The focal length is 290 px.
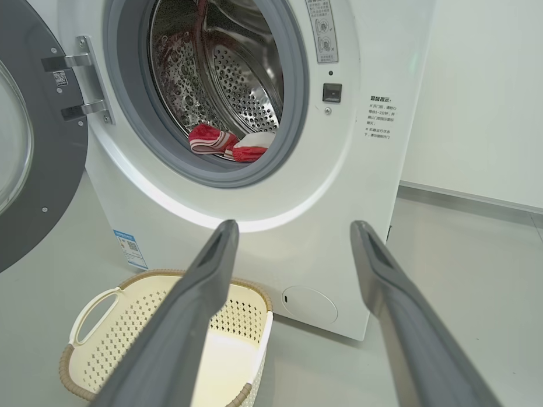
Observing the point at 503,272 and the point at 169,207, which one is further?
the point at 503,272

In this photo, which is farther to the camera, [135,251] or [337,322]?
[135,251]

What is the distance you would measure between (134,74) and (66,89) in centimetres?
9.4

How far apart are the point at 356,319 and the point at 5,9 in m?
0.64

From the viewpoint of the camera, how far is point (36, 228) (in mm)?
412

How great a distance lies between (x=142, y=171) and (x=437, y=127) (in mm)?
730

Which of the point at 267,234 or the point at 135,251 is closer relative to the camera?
the point at 267,234

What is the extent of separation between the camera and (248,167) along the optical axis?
16.20 inches

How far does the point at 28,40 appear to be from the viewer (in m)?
0.35

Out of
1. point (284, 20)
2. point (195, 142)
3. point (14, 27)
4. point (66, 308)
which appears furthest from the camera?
point (66, 308)

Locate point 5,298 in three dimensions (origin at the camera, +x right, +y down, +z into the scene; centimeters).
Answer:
(-60.5, 21.6, 65.4)

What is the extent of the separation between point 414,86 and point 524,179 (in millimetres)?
714

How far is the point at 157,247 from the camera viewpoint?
58.7 cm

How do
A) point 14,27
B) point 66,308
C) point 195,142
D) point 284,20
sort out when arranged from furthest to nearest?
1. point 66,308
2. point 195,142
3. point 14,27
4. point 284,20

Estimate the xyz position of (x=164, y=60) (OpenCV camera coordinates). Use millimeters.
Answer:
(-201, -268, 543)

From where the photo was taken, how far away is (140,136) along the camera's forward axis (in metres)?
0.47

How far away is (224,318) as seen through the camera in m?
0.53

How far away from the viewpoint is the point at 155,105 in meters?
0.49

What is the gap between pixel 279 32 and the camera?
0.30 metres

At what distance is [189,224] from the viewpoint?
19.95 inches

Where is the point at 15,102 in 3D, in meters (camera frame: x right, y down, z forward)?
(-0.320, -0.127, 0.359)

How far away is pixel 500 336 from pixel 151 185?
2.347 ft

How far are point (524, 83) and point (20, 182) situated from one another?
97.6 cm
